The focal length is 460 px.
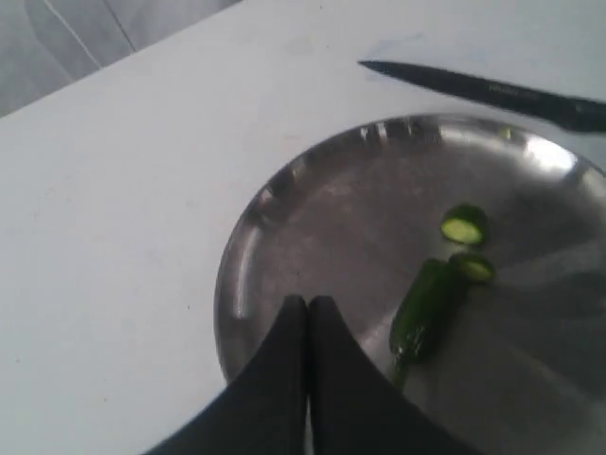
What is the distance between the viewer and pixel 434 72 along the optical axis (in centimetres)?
39.2

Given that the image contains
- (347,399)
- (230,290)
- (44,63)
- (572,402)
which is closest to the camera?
(347,399)

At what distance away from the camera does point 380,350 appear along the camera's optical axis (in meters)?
0.272

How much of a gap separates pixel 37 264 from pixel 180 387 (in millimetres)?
175

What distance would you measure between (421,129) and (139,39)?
1.204 feet

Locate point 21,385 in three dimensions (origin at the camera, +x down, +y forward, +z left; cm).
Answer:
(12.0, 31.7, 18.8)

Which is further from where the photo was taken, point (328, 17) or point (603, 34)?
point (328, 17)

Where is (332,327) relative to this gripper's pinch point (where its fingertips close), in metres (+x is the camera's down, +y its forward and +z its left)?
(-0.007, -0.022, -0.005)

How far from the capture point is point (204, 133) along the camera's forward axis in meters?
0.420

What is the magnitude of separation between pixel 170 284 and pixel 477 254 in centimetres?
20.9

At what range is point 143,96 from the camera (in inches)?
18.75

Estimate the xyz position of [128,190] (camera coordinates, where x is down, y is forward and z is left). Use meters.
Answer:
(-0.014, 0.403, 0.149)

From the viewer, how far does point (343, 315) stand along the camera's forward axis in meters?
0.289

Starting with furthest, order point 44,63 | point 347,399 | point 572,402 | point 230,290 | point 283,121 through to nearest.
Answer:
point 44,63 > point 283,121 > point 230,290 > point 572,402 > point 347,399

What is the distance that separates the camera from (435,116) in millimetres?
348

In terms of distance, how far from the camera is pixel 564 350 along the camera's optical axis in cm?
25.0

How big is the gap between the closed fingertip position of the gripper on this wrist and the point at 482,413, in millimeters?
171

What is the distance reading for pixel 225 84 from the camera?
0.454 m

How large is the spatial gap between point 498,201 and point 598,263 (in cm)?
6.7

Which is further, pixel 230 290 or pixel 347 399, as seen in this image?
pixel 230 290

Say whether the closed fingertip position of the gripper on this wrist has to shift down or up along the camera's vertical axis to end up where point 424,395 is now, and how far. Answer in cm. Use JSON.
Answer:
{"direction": "down", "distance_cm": 7.0}

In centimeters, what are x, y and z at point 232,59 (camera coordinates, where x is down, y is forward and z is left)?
(-14.9, 47.5, 7.0)

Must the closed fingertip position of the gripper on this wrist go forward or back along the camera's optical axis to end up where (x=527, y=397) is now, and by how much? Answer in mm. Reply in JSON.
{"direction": "forward", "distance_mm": 123}

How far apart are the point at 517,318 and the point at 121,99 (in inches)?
16.31

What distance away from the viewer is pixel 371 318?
28.3 cm

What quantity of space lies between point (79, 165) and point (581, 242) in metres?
0.409

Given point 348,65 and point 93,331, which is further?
point 348,65
